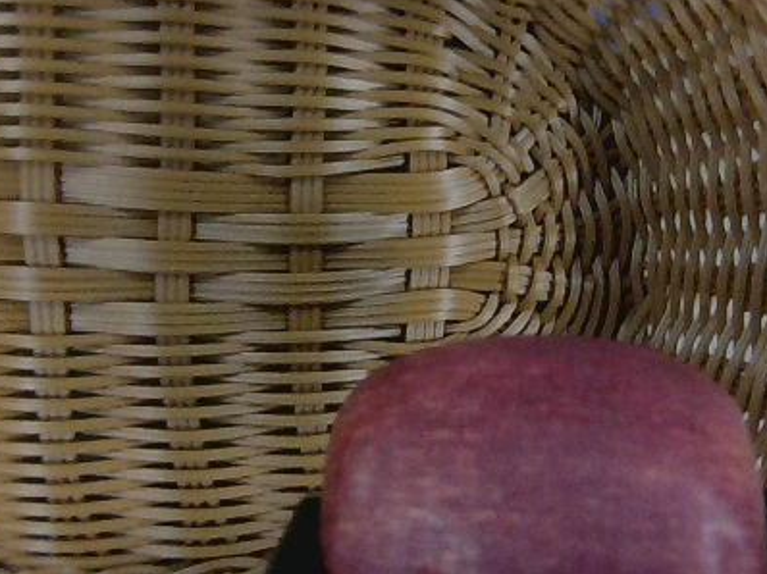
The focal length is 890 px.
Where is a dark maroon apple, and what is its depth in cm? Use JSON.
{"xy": [546, 499], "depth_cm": 12.3}
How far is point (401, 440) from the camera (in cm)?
12.9
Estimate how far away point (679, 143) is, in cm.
24.0
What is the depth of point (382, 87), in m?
0.241
